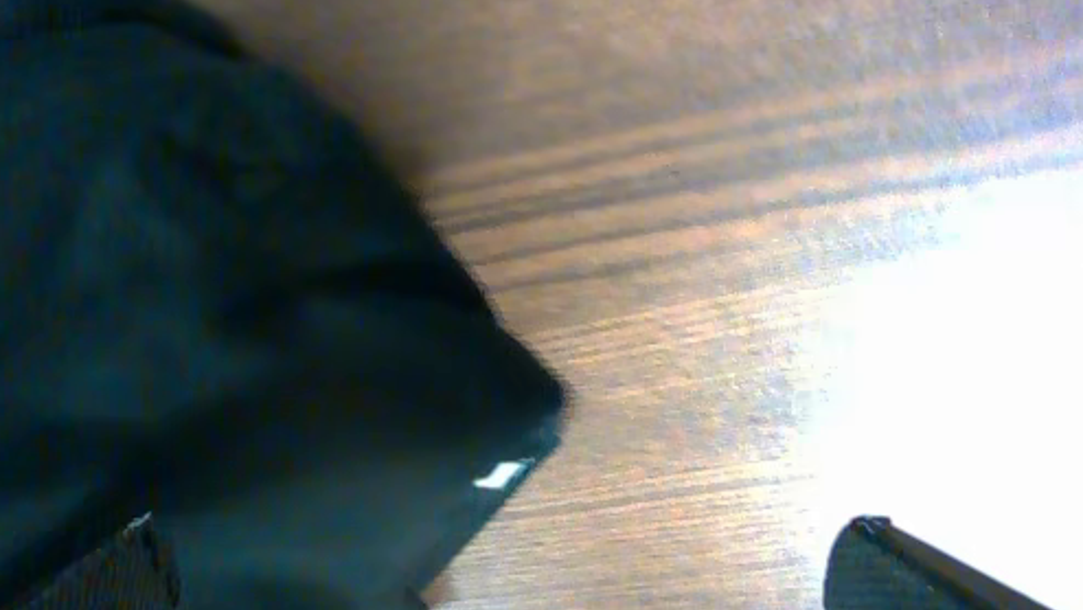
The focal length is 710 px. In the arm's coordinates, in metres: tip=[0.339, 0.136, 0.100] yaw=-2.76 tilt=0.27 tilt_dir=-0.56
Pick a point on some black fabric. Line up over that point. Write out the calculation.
Black fabric: pixel (161, 323)
Going straight down, the gripper lands at: (563, 337)
Error right in the image ≈ -0.080 m
Error up in the image ≈ 0.016 m
Image right, in the arm's axes = (cos(yaw), sin(yaw)) = (cos(-2.76), sin(-2.76)) = (-0.928, -0.372)
Image up, in the arm's axes = (-sin(yaw), cos(yaw)) = (0.372, -0.928)
Move = error right * image right + error up * image up = -0.080 * (-0.928, -0.372) + 0.016 * (0.372, -0.928) = (0.080, 0.015) m
Target = tip + move = (0.339, 0.136) + (0.080, 0.015) = (0.419, 0.151) m
Length of the move = sqrt(0.080^2 + 0.015^2) = 0.081 m
Lined up before moving (within 0.02 m)? 0.081 >= 0.02, so no
